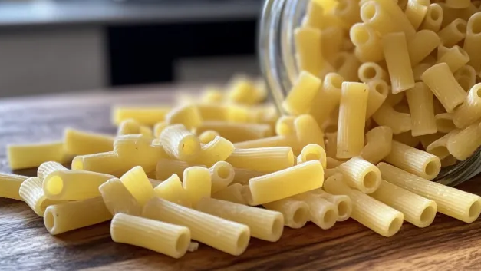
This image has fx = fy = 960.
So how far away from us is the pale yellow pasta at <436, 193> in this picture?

32.5 centimeters

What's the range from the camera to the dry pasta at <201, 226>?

30.2 centimeters

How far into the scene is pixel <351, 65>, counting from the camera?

37.6 centimeters

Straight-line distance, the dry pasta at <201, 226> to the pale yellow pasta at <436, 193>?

8.2 centimeters

